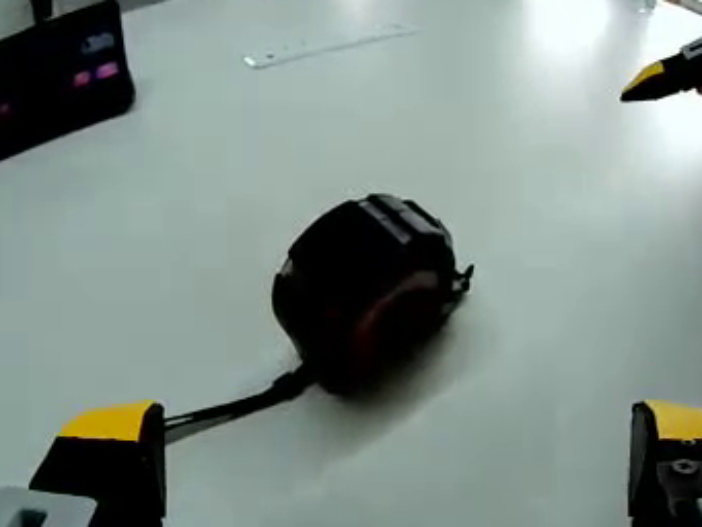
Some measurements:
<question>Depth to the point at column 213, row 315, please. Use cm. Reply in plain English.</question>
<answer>The depth of the point at column 213, row 315 is 25.3 centimetres.</answer>
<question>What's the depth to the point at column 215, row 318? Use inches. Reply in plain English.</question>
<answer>In this image, the depth of the point at column 215, row 318 is roughly 9.9 inches.</answer>
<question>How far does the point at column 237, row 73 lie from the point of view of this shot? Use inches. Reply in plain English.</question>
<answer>From the lens, the point at column 237, row 73 is about 19.8 inches away.</answer>
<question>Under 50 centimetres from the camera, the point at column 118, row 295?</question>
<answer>Yep</answer>
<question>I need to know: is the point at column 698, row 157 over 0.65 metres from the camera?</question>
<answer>Nope</answer>
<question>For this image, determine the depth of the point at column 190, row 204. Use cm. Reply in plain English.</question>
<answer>The point at column 190, row 204 has a depth from the camera of 32.4 centimetres.</answer>
